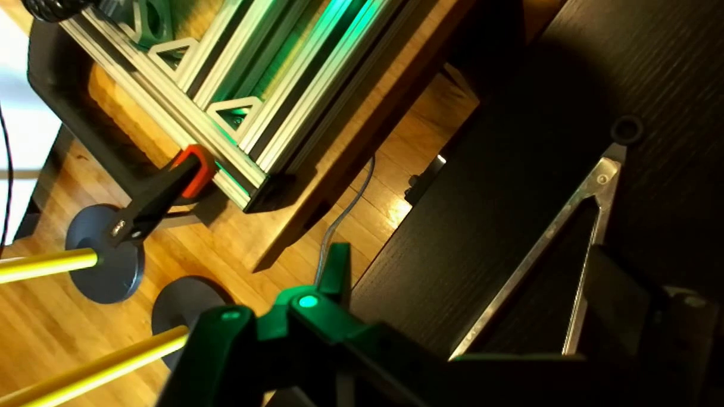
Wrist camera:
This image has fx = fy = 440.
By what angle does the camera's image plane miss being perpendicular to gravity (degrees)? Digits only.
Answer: 23
